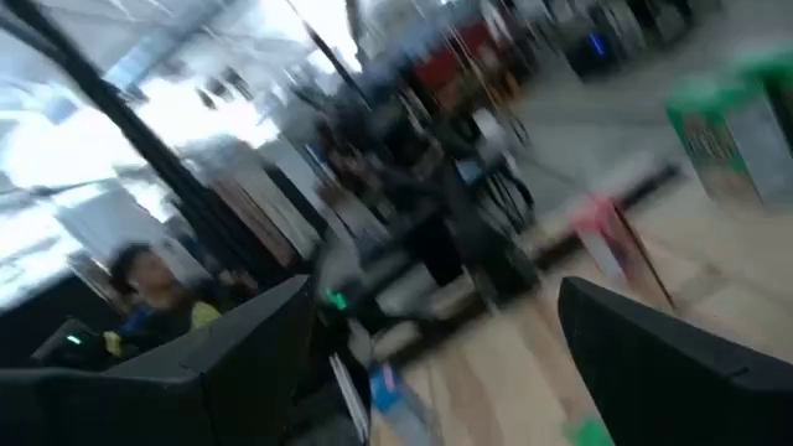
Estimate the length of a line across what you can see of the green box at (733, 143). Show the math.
Real size ≈ 13.0 cm
Endpoints: (706, 78), (759, 204)
Apparent size = √((759 - 706)² + (204 - 78)²) = 137 px
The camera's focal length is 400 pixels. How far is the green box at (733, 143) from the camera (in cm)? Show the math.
Depth = focal length · real size / apparent size = 400 · 13.0 / 137 = 38.0 cm
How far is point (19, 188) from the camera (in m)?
3.14
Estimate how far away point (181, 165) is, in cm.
69.3
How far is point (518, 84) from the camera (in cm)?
451.6
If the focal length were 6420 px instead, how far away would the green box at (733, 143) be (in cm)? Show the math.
Depth = focal length · real size / apparent size = 6420 · 13.0 / 137 = 609.2 cm
